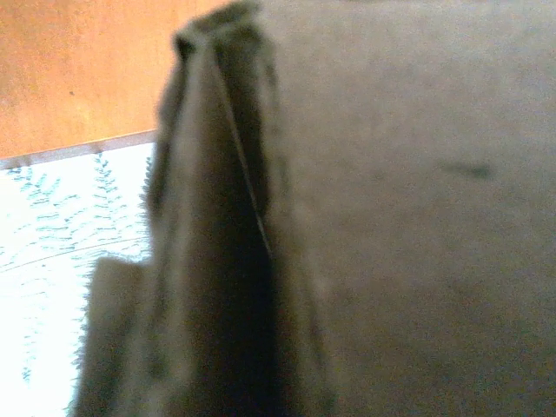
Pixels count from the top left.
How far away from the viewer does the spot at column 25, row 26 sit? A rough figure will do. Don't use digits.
Five inches.

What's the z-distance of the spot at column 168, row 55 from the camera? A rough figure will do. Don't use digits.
Five inches.

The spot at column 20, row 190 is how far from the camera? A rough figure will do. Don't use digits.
Five inches.

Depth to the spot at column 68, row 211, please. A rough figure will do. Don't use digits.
Six inches.

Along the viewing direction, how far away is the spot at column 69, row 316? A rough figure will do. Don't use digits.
Six inches.

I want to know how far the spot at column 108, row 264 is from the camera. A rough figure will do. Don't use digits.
Six inches.

